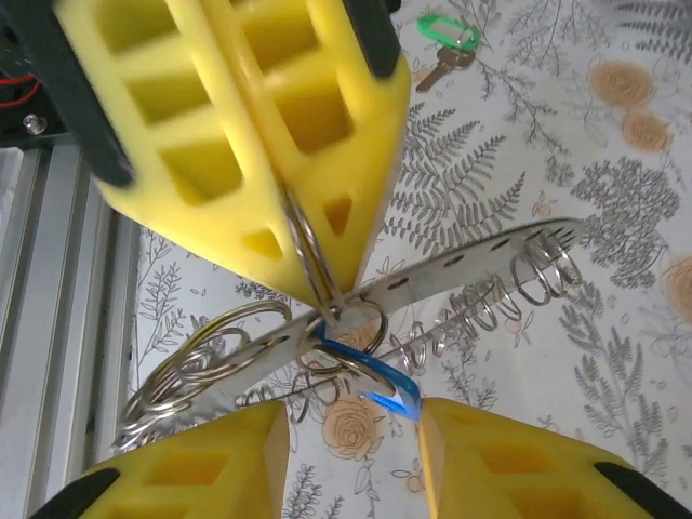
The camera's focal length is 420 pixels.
[request] My fingers vs the green key at pixel 443,32: how far apart, left to right? Roughly is fine. Tell me briefly.
[reply] Approximately 71mm right.
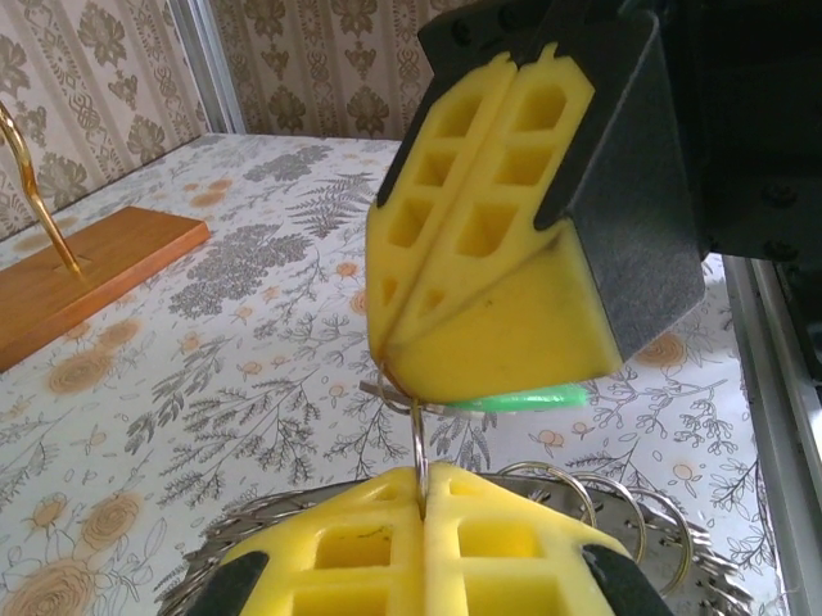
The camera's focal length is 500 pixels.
[request] My fingers vs the green key at pixel 520,402: how far apart, left to right? Roughly is fine. Tell me briefly.
[reply] Approximately 18mm right.
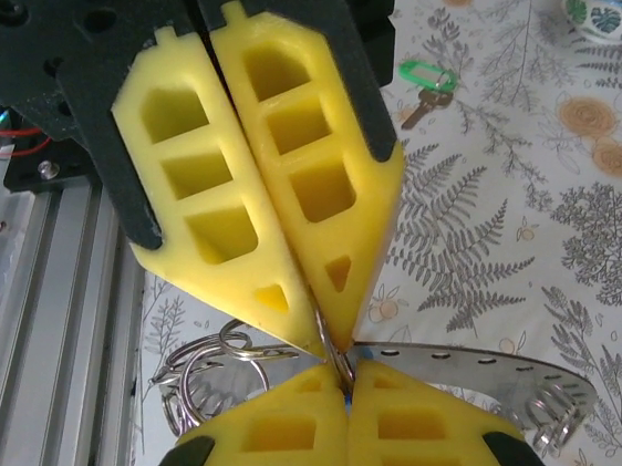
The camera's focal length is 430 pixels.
[request] My fingers vs the green key at pixel 427,75: how far apart, left to right? Roughly is fine. Tell me briefly.
[reply] Approximately 71mm right.
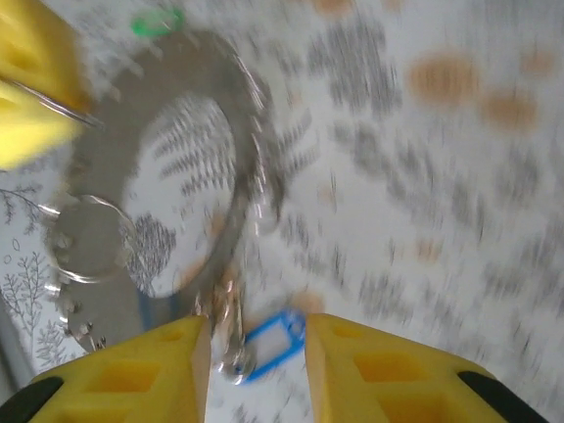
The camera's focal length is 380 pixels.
[request] My fingers vs the small green key at pixel 158,24: how far apart, left to right? Roughly is fine. Tell me briefly.
[reply] Approximately 82mm left.
